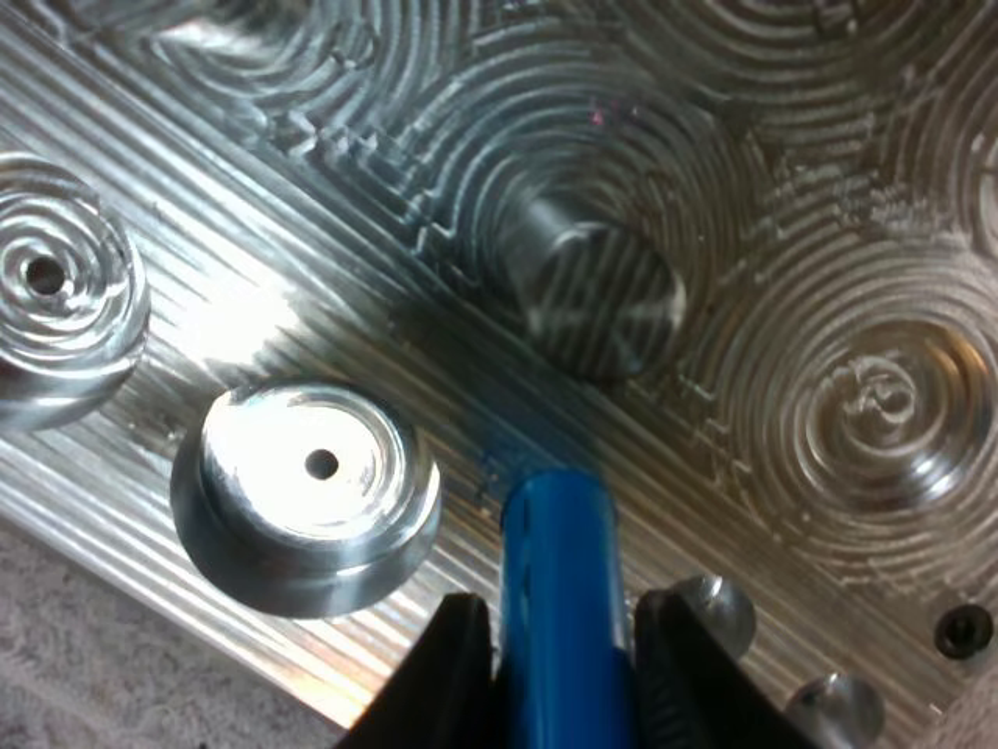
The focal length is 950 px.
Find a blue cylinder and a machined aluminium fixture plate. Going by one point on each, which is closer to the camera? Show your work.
Blue cylinder: pixel (566, 663), depth ≈ 10.6 cm
Machined aluminium fixture plate: pixel (309, 164), depth ≈ 13.4 cm
Compare the depths: 10.6 < 13.4
Closer: blue cylinder
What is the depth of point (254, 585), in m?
0.153
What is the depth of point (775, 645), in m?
0.161
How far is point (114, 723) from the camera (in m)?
0.221
